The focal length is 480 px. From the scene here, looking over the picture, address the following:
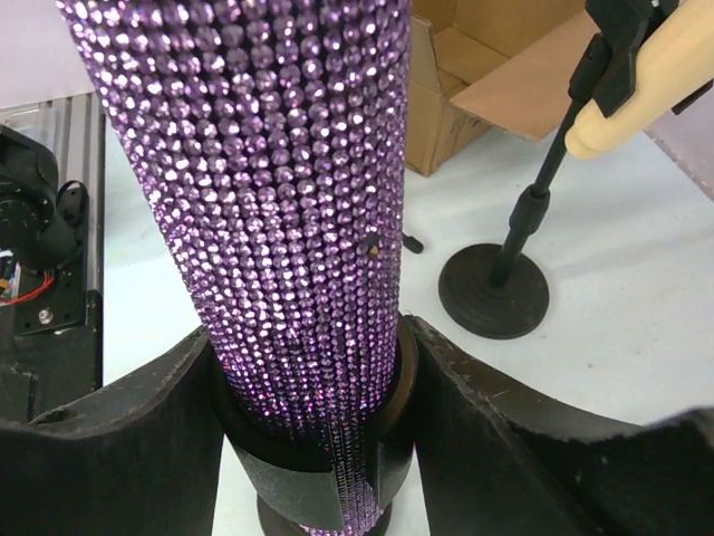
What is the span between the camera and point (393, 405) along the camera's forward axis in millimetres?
107

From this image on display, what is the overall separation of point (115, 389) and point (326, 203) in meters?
0.052

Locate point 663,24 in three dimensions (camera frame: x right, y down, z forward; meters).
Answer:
(0.137, -0.110, 0.226)

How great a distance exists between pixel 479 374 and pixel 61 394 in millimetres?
461

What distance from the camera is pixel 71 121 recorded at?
26.12 inches

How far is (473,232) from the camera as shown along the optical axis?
557 millimetres

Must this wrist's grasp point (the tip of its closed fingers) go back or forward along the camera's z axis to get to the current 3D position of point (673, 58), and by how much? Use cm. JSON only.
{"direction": "forward", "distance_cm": 7.0}

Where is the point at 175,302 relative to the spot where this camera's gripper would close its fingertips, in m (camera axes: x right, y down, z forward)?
(-0.181, 0.018, 0.348)

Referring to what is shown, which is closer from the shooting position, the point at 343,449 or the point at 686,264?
the point at 343,449

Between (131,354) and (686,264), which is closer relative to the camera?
(131,354)

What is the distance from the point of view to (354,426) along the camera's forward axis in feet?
0.339

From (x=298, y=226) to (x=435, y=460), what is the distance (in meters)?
0.049

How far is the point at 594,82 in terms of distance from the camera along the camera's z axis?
29.1 cm

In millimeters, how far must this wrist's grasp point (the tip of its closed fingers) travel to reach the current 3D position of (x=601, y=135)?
221

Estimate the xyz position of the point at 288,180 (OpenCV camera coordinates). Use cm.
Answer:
(-0.9, -1.2, 6.3)

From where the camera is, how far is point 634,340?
0.485 metres

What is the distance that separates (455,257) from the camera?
52.3cm

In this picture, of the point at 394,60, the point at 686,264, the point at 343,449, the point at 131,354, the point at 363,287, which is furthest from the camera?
the point at 686,264

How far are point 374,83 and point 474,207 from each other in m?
0.537

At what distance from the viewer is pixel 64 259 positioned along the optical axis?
493 mm

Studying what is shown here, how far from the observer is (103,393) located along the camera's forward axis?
0.262 feet

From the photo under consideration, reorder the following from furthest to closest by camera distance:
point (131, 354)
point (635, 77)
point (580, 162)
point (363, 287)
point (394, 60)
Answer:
point (580, 162)
point (131, 354)
point (635, 77)
point (363, 287)
point (394, 60)

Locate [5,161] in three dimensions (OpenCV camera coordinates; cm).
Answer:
(-31.5, -9.5, 40.2)

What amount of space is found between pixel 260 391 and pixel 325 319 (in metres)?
0.024

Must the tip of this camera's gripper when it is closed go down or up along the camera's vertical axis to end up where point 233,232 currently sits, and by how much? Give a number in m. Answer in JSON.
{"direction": "up", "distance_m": 0.023}

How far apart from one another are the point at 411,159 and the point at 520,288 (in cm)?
20.8

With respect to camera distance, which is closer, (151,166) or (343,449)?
(151,166)
